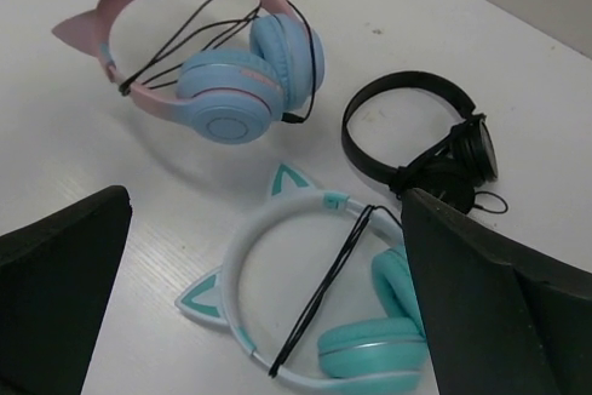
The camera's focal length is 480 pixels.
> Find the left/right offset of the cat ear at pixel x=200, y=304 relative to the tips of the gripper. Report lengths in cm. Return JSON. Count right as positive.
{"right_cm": -6.5}
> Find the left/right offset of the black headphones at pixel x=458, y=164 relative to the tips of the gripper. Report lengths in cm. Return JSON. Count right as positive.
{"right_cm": 17.7}
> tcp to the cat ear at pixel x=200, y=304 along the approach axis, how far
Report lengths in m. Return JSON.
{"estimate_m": 0.072}
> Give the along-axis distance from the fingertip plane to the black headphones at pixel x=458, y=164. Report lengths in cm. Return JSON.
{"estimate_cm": 19.9}
